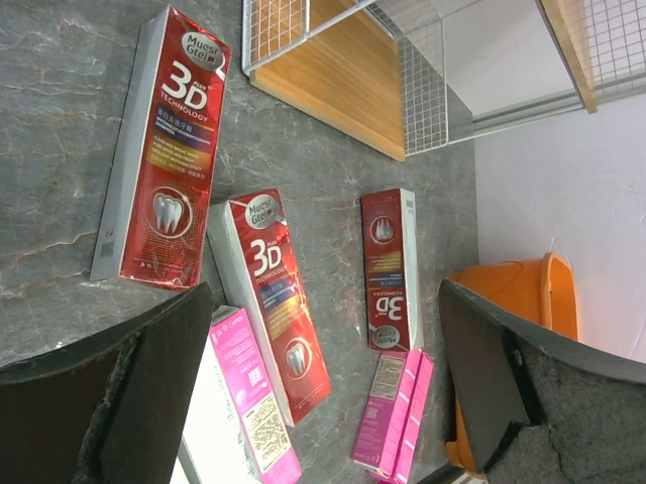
Relative to the pink carton @ column 380, row 434, the gripper is on the left.
The sideways direction that takes the gripper away from the red carton @ column 389, row 211 is left.
In this shot, the vertical image direction of the pink carton @ column 380, row 434 with respect to the red carton @ column 389, row 211 is down.
